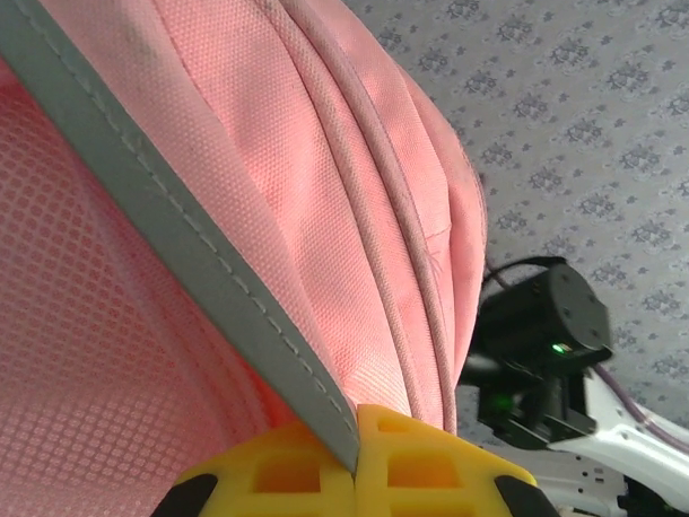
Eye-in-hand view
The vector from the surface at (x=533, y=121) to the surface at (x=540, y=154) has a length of 5.2 centimetres.
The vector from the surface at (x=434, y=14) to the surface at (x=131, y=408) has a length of 76.3 centimetres.
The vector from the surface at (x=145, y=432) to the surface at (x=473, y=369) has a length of 26.1 centimetres.
